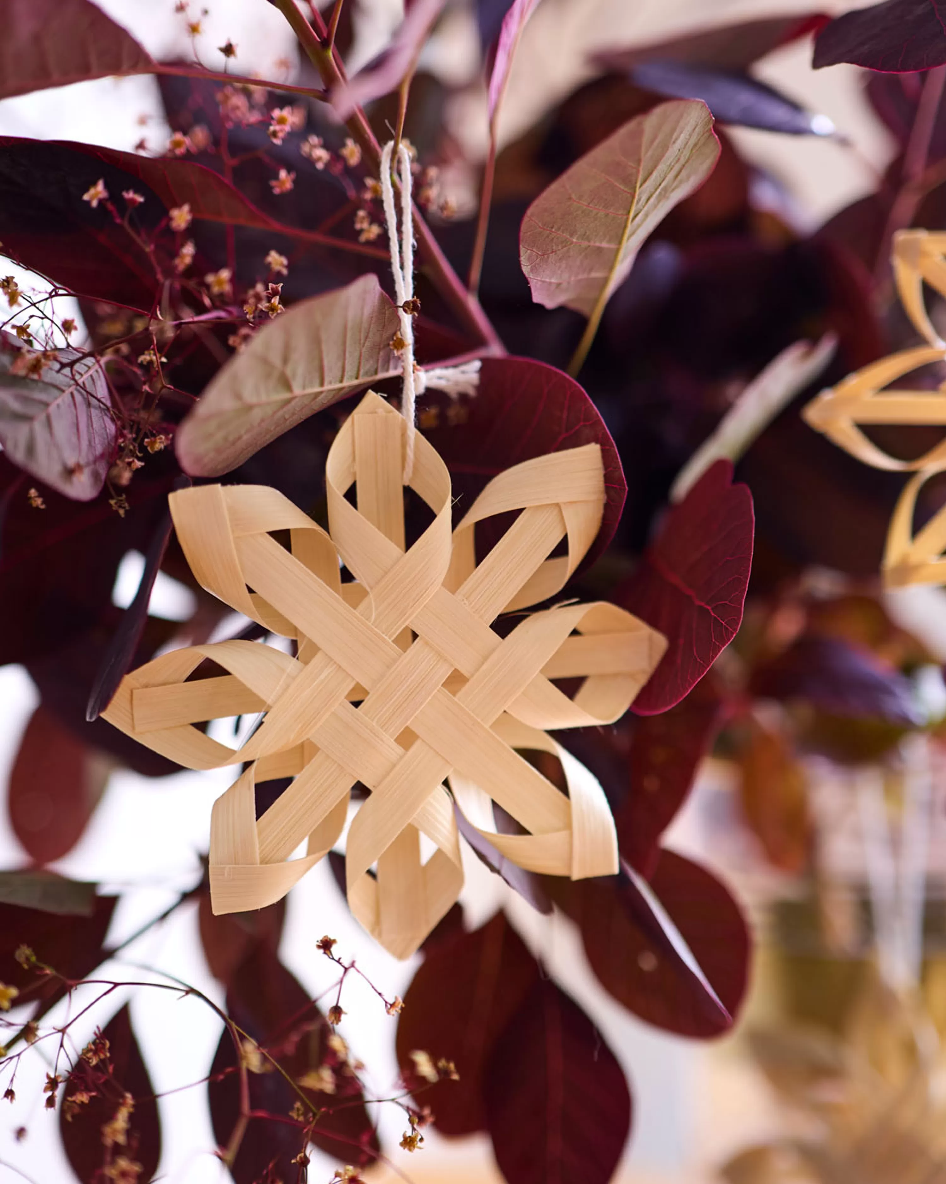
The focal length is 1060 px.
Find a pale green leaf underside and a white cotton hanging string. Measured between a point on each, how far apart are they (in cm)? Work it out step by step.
Pale green leaf underside: pixel (290, 374), depth: about 12.5 cm
White cotton hanging string: pixel (405, 296), depth: about 14.0 cm
Offset across the image: about 1.8 cm
Depth offset = 14.0 - 12.5 = 1.5 cm
Total distance = sqrt(offset across the image^2 + depth offset^2) = sqrt(1.8^2 + 1.5^2) = 2.3 cm
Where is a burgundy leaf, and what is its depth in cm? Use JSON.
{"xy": [693, 584], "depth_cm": 15.7}
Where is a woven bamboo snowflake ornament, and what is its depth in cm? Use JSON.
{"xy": [399, 667], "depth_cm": 14.3}
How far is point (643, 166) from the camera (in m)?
0.139
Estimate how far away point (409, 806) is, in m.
0.141
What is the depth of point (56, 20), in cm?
13.6
